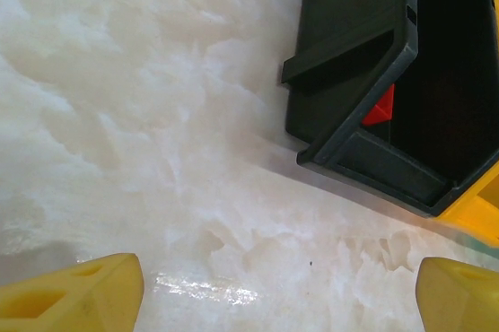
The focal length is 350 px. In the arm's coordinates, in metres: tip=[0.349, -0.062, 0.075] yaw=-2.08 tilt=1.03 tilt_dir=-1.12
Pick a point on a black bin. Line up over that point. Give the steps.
Black bin: pixel (354, 16)
Where the gripper would land: (169, 268)
Gap right in the image: about 0.058 m
Gap up in the image: about 0.118 m
Image right, in the arm's axes = (cos(yaw), sin(yaw)) = (cos(-2.08), sin(-2.08)) = (-0.487, -0.873)
Image up, in the arm's axes = (-sin(yaw), cos(yaw)) = (0.873, -0.487)
Move = gap right * image right + gap up * image up = 0.058 * (-0.487, -0.873) + 0.118 * (0.873, -0.487) = (0.075, -0.108) m
Goal = tip + move = (0.349, -0.062) + (0.075, -0.108) = (0.424, -0.170) m
Length of the move = sqrt(0.075^2 + (-0.108)^2) = 0.131 m
Lined up to begin with (within 0.02 m)? 0.131 >= 0.02, so no
